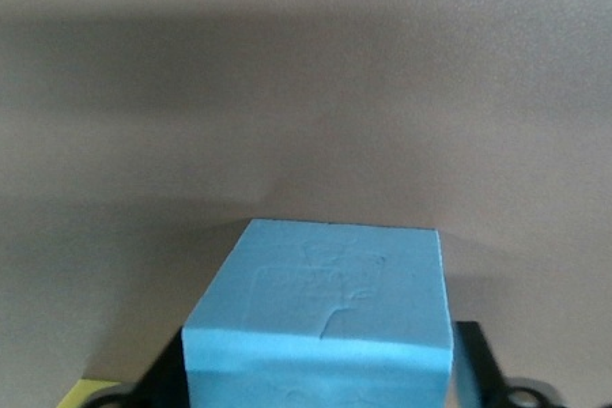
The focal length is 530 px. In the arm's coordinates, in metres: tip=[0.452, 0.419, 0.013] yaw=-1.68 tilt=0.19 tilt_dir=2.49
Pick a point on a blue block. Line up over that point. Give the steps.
Blue block: at (323, 358)
Where the gripper would land: (330, 340)
Error right in the image: about 0.005 m
Error up in the image: about 0.027 m (as if seen from straight overhead; perspective puts the point's pixel below the landing spot)
Image right, in the arm's axes = (cos(yaw), sin(yaw)) = (cos(-1.68), sin(-1.68)) = (-0.109, -0.994)
Image up, in the arm's axes = (-sin(yaw), cos(yaw)) = (0.994, -0.109)
Move = error right * image right + error up * image up = 0.005 * (-0.109, -0.994) + 0.027 * (0.994, -0.109) = (0.026, -0.008) m
New position = tip + move = (0.452, 0.419) + (0.026, -0.008) = (0.478, 0.411) m
Distance to move = sqrt(0.026^2 + (-0.008)^2) = 0.027 m
Lined up to begin with (within 0.02 m)? 0.027 >= 0.02, so no
